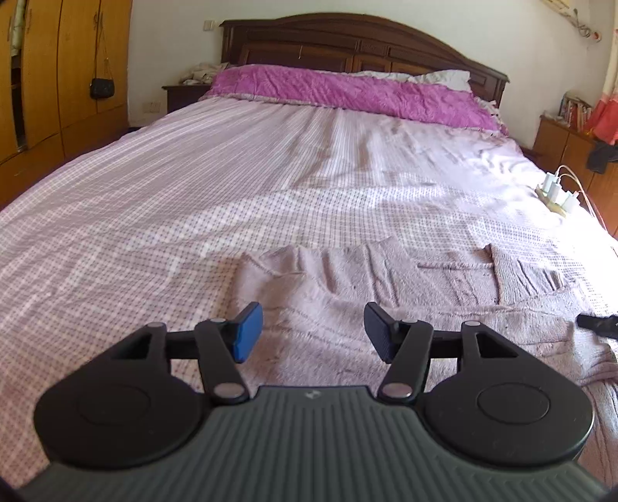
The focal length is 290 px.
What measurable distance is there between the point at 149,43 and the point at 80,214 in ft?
7.43

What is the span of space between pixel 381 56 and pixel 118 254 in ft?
6.58

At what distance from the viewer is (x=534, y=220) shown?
48.8 centimetres

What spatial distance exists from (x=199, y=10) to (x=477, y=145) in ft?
6.87

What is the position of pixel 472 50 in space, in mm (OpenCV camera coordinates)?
(1184, -1406, 1567)

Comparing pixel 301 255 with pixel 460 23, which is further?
pixel 460 23

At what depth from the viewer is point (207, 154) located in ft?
1.88

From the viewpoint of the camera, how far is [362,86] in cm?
131.9

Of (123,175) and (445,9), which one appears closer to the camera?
(123,175)

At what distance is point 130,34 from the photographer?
1.56 metres

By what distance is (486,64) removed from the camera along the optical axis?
5.258 feet

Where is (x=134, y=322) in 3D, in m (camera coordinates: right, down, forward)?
(-0.147, 0.069, 0.196)

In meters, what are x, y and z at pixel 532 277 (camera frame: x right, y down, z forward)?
(0.305, 0.054, 0.314)

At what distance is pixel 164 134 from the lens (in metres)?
0.65

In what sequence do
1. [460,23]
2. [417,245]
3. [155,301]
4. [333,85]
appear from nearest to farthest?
1. [155,301]
2. [417,245]
3. [333,85]
4. [460,23]

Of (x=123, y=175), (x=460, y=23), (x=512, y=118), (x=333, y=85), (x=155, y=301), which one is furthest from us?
(x=512, y=118)

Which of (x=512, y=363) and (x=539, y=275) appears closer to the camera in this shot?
(x=512, y=363)

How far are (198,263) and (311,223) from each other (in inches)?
6.05

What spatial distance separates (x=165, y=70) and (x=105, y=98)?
1.758ft

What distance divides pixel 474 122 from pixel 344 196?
148.2cm

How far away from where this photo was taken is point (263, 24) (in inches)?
61.79

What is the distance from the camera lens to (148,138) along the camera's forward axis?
0.61 m

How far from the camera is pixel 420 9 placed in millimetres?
1454
